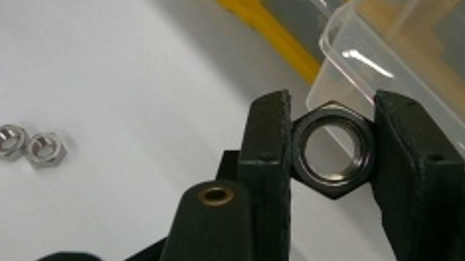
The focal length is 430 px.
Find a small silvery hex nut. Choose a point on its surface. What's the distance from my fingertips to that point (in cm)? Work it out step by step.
Where the fingertips would meet: pixel (329, 125), depth ~ 11.2 cm
Small silvery hex nut: pixel (6, 139), depth ~ 28.9 cm
Ahead = object depth - fingertip depth = 28.9 - 11.2 = 17.7 cm
Right of the fingertips ~ -20.4 cm
Down from the fingertips ~ 2.0 cm
Straight-line distance = sqrt(ahead**2 + right**2 + down**2) = sqrt(17.7**2 + (-20.4)**2 + 2.0**2) = 27.1 cm
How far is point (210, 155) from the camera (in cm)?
31.8
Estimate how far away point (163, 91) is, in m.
0.333
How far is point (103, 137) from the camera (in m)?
0.307
